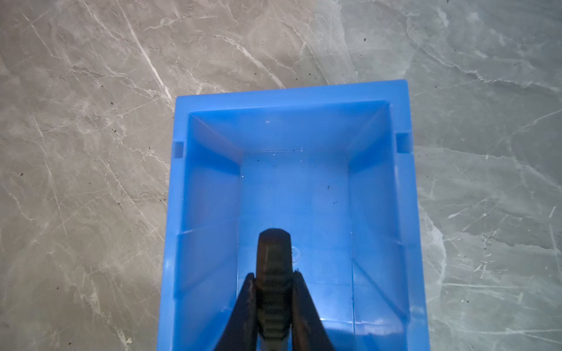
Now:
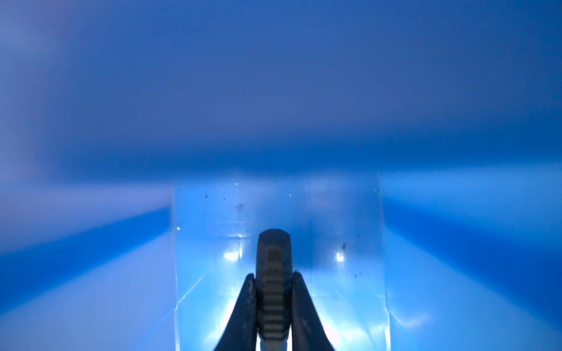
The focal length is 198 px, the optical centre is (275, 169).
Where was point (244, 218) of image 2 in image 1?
[277, 171]
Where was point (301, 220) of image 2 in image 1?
[306, 173]
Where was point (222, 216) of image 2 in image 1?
[266, 170]
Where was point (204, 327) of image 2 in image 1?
[252, 229]
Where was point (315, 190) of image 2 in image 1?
[314, 158]
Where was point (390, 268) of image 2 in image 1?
[351, 198]
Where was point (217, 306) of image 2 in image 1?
[260, 217]
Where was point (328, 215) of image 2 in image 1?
[320, 170]
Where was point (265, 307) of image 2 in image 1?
on the gripper
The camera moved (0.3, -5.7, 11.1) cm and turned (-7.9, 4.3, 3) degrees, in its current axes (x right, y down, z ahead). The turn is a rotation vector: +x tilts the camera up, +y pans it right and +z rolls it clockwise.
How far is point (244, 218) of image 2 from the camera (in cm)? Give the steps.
Same point in image 1: (277, 171)
Lens distortion: small
Corrected for the turn = (277, 171) rotated by (7.9, -4.3, -3) degrees = (261, 144)
Disparity in y = 144 − 218 = -74 px
Pixels from centre = 144 − 169 = -25 px
Depth = (focal length × move down − pixels from centre × move ahead) / disparity = (198 × (-5.7) − (-25) × 11.1) / (-74) = (-1128.6 − (-277.5)) / (-74) = -851.1 / (-74) = 11.5 cm
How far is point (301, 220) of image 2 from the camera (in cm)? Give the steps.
Same point in image 1: (306, 173)
Lens distortion: small
Corrected for the turn = (306, 173) rotated by (7.9, -4.3, -3) degrees = (291, 144)
Disparity in y = 144 − 220 = -76 px
Pixels from centre = 144 − 169 = -25 px
Depth = (focal length × move down − pixels from centre × move ahead) / disparity = (198 × (-5.7) − (-25) × 11.1) / (-76) = (-1128.6 − (-277.5)) / (-76) = -851.1 / (-76) = 11.2 cm
